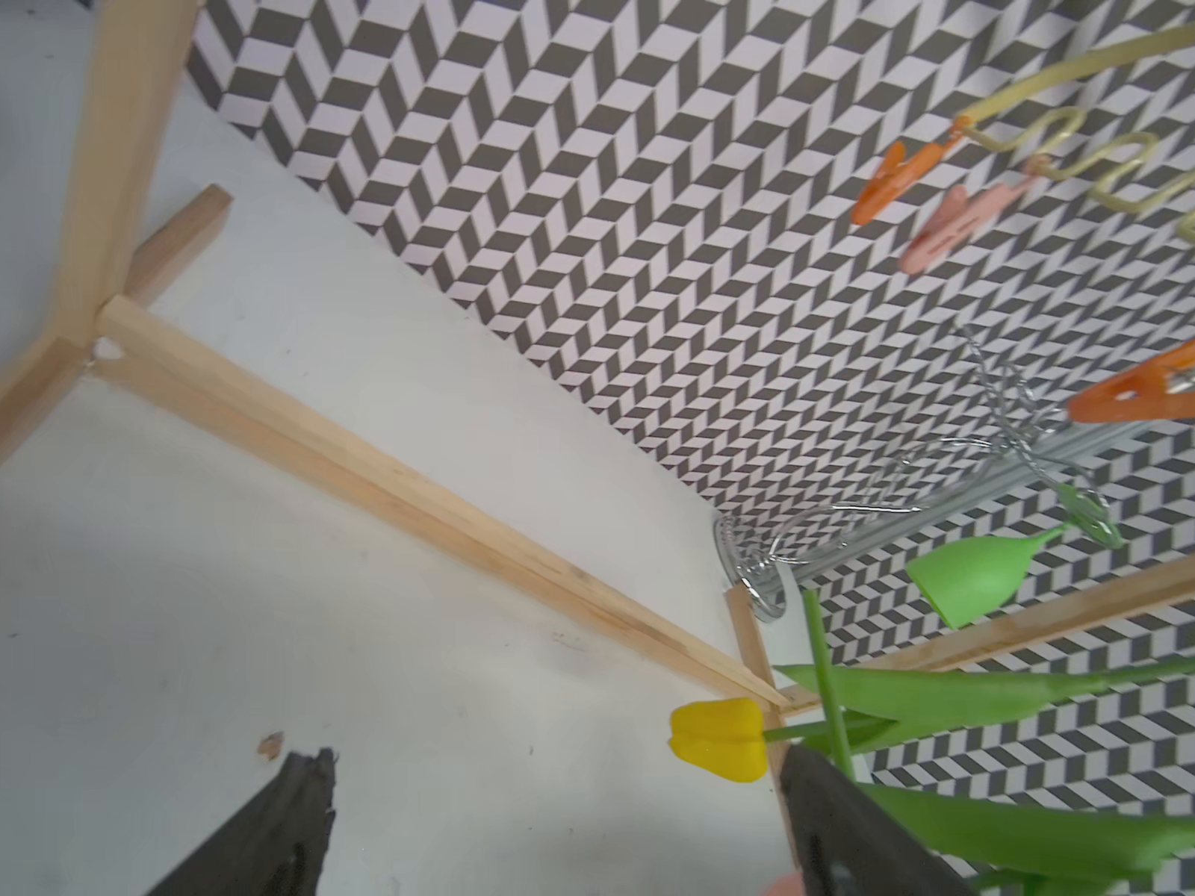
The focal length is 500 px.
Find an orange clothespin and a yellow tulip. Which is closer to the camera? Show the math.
Orange clothespin: pixel (890, 181), depth ≈ 43.1 cm
Yellow tulip: pixel (718, 736), depth ≈ 23.6 cm
Depths: 23.6 < 43.1
Answer: yellow tulip
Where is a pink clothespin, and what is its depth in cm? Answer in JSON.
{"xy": [944, 228], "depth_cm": 46.0}
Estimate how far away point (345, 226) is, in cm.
40.8
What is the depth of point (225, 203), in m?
0.307
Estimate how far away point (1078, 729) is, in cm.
58.7
